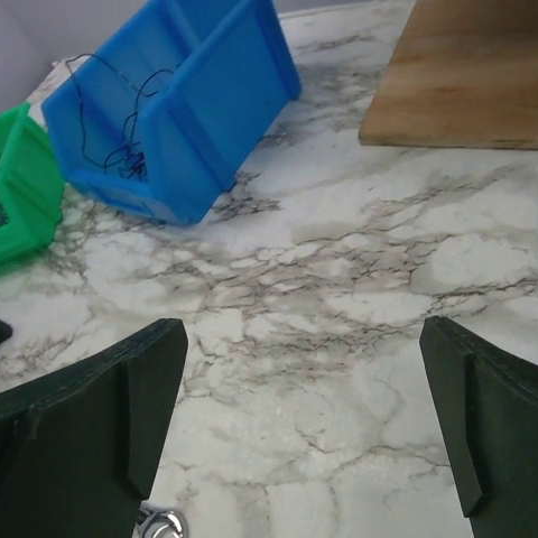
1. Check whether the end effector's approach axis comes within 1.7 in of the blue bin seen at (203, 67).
no
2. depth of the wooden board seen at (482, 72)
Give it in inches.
15.3 in
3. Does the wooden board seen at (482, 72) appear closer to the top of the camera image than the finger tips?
yes
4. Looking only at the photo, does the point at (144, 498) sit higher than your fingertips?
no
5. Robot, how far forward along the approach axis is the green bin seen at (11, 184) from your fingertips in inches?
10.3 in
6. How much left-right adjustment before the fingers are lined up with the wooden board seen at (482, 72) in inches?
6.0 in to the right
